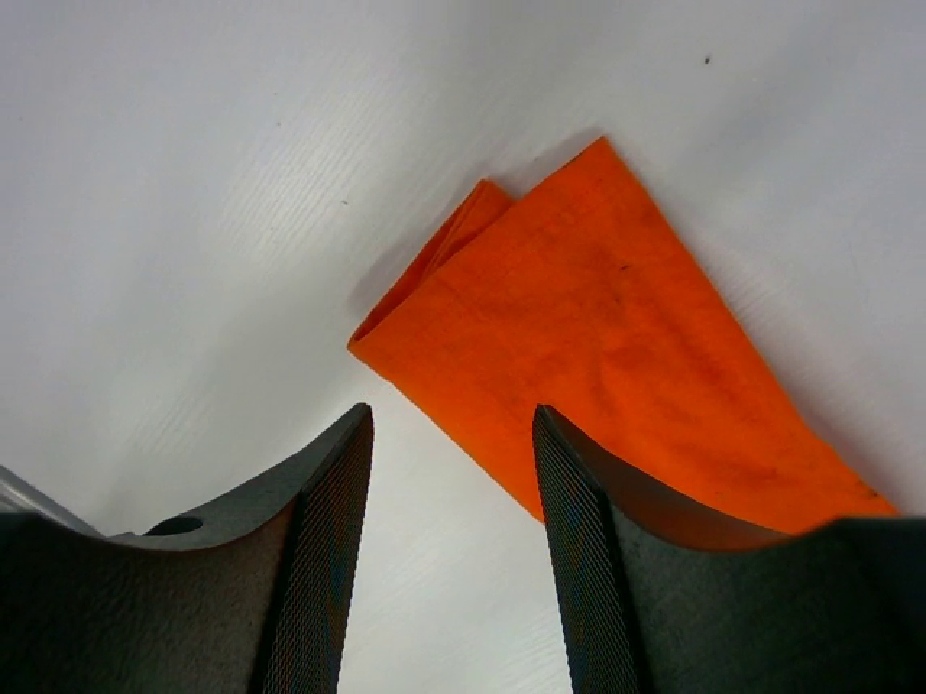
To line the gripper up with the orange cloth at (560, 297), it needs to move 4 centimeters to the right.
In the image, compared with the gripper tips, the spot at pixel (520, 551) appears lower.
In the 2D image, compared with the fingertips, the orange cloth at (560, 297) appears higher.
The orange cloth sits 24 centimeters from the camera.
